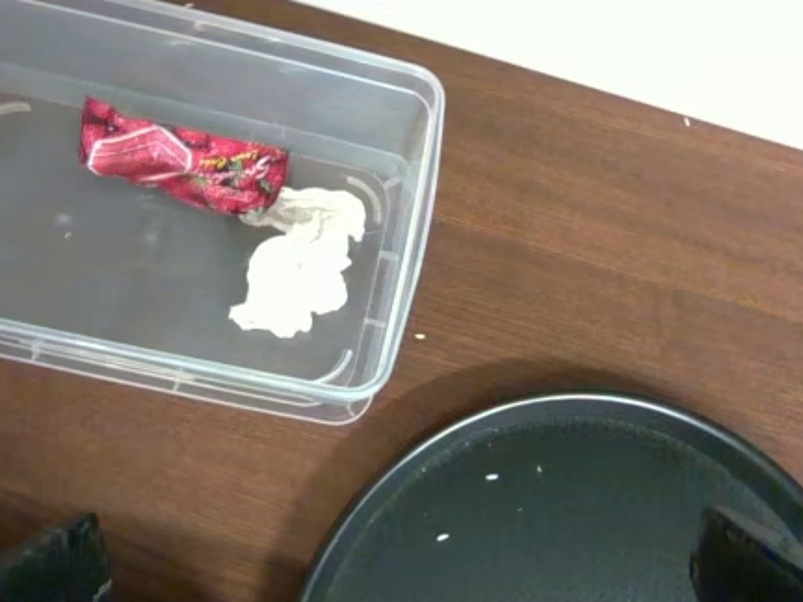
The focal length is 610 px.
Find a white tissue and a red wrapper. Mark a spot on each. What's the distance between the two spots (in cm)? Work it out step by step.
White tissue: pixel (318, 216), depth ≈ 37.3 cm
Red wrapper: pixel (220, 171), depth ≈ 38.2 cm
Gap in the image plane ≈ 7.1 cm
Depth gap = 38.2 - 37.3 = 0.9 cm
Total distance = √(gap in the image plane² + depth gap²) = √(7.1² + 0.9²) = 7.2 cm
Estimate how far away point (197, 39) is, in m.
0.347
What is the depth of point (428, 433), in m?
0.361
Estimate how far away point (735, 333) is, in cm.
42.4
